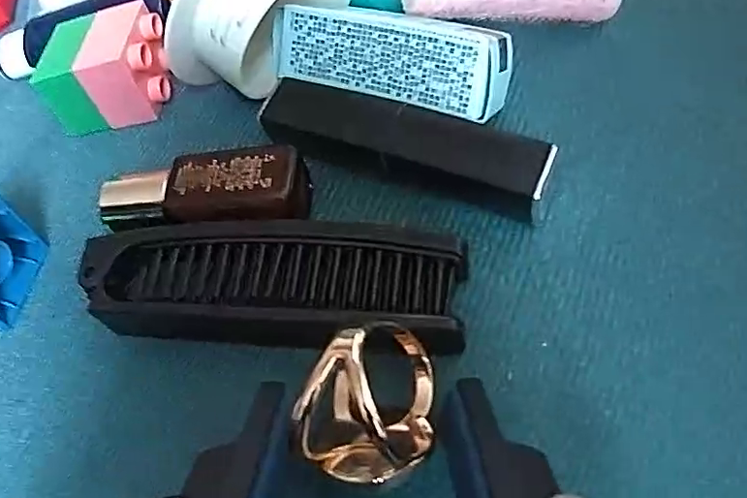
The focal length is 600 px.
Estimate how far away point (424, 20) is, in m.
0.152
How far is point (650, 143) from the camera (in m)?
0.154
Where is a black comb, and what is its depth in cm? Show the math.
Location: (268, 283)
Edge pixels: (270, 345), (275, 221)
Size in pixels = sqrt((275 - 270)^2 + (345 - 221)^2) = 124 px
Actual size: about 2.9 cm
Distance from the camera = focal length * actual size / size in pixels = 600 * 2.9 / 124 = 14.0 cm
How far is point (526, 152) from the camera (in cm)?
13.6
